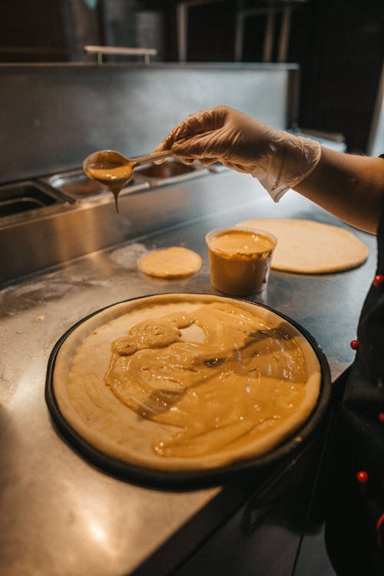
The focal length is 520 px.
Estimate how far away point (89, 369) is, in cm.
69.1
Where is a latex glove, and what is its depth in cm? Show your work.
Position in the image: (245, 147)
Endpoints: (173, 129), (314, 166)
Size in the image = √((314 − 173)² + (166 − 129)²) = 146 px
Real size ≈ 20.5 cm
Depth = focal length × real size ÷ size in the image = 520 × 20.5 ÷ 146 = 73.0 cm
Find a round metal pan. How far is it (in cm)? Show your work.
Position in the image: (190, 476)
Endpoints: (66, 439), (322, 421)
Size in the image = √((322 − 66)² + (439 − 421)²) = 257 px
Real size ≈ 27.6 cm
Depth = focal length × real size ÷ size in the image = 520 × 27.6 ÷ 257 = 55.8 cm
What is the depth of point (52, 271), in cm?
94.7
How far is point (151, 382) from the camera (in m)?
0.673
